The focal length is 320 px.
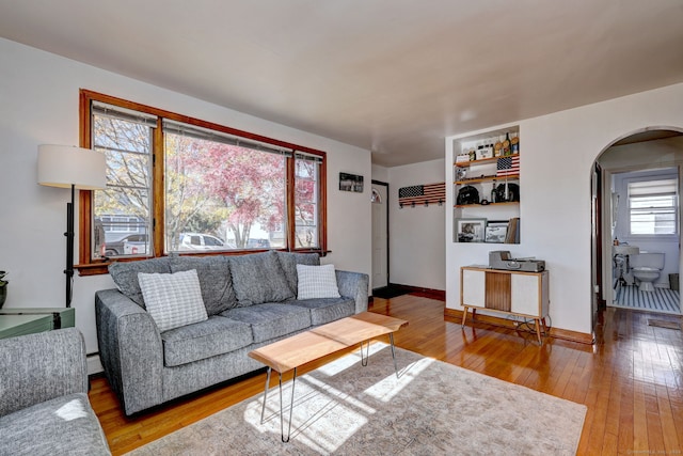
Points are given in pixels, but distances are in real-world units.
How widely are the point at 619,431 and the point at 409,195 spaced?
4.77 metres

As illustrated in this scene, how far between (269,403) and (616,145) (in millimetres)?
5749

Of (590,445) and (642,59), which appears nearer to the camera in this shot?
(590,445)

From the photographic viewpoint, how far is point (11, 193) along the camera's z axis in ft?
7.45

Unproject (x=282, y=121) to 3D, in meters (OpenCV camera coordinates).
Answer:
(-0.72, -1.30, 3.87)

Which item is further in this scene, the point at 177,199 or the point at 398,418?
the point at 177,199

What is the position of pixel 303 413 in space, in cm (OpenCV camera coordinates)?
(-24, 118, 203)

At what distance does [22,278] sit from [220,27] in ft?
7.41

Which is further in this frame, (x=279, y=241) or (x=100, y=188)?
(x=279, y=241)

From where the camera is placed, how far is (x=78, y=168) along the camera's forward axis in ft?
7.14

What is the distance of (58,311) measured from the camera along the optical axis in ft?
6.92

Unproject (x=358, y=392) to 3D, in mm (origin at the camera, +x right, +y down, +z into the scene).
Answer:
(119, 1186, 2297)

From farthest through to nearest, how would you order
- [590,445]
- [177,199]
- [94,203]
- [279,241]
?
[279,241]
[177,199]
[94,203]
[590,445]

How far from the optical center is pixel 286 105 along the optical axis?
3371 millimetres

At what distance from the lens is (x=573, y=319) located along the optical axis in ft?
11.4

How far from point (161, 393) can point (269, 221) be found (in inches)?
85.9

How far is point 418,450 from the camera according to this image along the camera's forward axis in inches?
66.9

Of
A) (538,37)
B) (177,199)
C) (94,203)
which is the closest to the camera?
(538,37)

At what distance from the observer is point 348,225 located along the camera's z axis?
4.86 metres

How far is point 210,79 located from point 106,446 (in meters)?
2.68

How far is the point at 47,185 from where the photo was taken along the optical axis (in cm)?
221

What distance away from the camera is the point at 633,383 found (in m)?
2.43

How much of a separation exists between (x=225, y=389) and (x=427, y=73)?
9.78 ft
